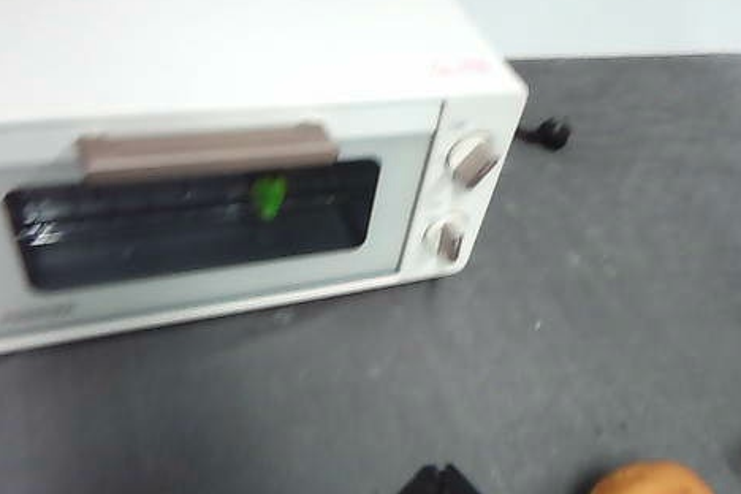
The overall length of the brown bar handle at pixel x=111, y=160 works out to 0.131 m.
